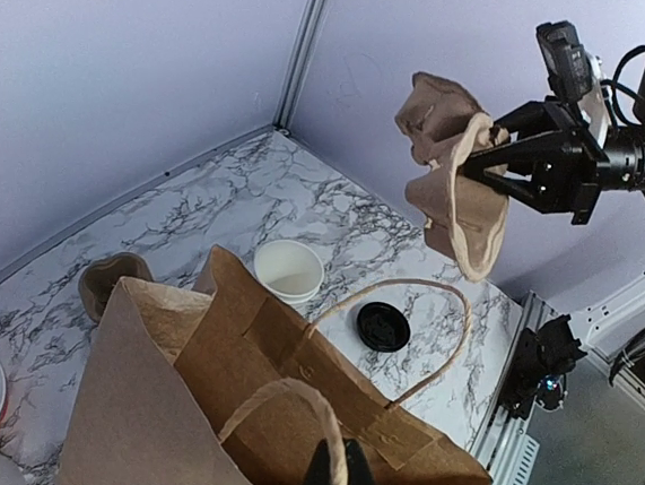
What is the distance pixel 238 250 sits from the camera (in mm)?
627

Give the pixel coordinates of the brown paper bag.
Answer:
(238, 406)

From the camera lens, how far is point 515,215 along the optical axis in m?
0.71

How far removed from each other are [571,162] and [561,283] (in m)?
0.61

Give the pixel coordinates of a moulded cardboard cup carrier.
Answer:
(455, 185)

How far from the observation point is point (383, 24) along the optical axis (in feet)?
2.22

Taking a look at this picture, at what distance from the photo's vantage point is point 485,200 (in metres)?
0.27

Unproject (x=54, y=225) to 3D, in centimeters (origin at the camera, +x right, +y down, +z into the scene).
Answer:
(-45.2, -3.2, 53.7)

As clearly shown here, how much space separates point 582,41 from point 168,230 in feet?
2.54

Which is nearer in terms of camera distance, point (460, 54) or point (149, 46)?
point (149, 46)

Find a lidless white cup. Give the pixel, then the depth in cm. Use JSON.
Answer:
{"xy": [289, 270], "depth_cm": 47.1}

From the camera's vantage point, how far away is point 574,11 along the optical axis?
1.493 ft

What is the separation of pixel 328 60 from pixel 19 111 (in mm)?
634

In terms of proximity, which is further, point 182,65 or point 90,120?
point 182,65

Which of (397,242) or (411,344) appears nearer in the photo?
(411,344)

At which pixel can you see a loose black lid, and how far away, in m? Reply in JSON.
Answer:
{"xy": [383, 327], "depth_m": 0.593}

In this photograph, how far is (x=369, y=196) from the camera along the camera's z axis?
82.0 centimetres

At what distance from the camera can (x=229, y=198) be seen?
699mm

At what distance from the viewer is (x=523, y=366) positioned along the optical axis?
0.59 meters

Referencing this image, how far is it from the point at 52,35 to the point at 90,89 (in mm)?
112

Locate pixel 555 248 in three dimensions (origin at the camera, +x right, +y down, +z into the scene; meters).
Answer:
(0.481, 0.009, 0.689)
